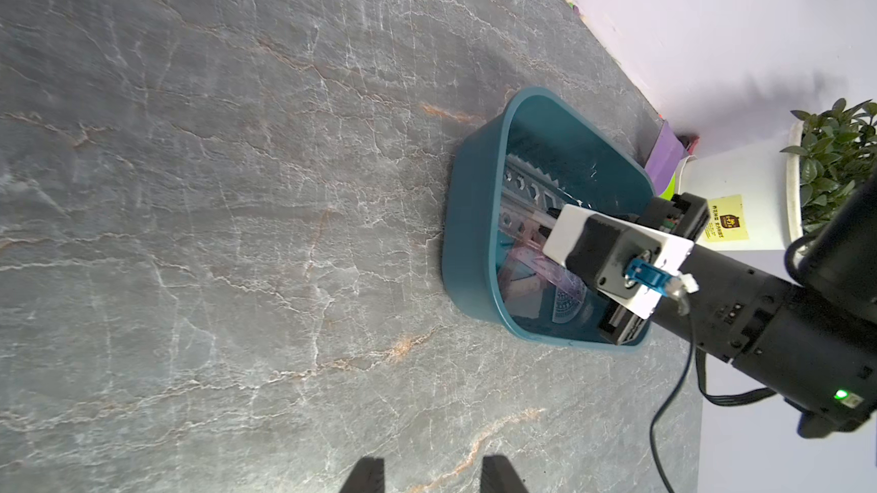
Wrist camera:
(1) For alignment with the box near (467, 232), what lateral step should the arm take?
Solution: right 2.8 centimetres
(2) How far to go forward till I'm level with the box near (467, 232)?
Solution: 15.6 centimetres
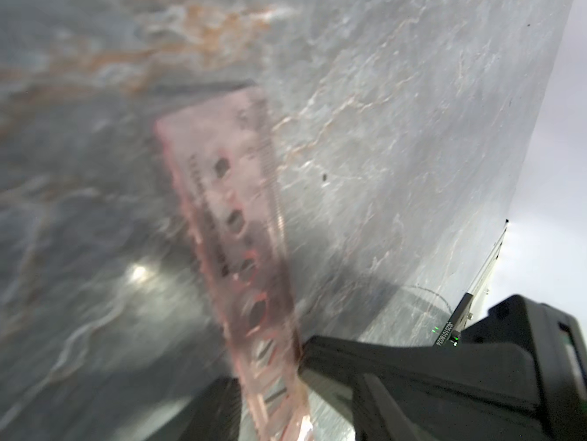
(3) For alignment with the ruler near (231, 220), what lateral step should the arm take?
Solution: left 1.5 centimetres
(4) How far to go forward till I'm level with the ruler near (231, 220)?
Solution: 0.7 centimetres
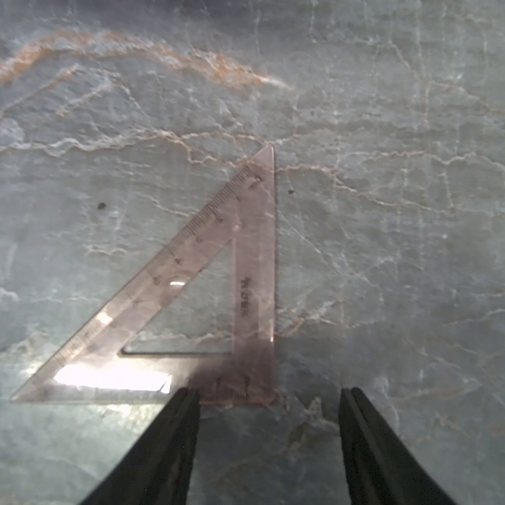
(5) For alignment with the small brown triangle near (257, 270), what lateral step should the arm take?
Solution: left 0.4 centimetres
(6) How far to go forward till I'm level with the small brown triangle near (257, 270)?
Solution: 2.8 centimetres
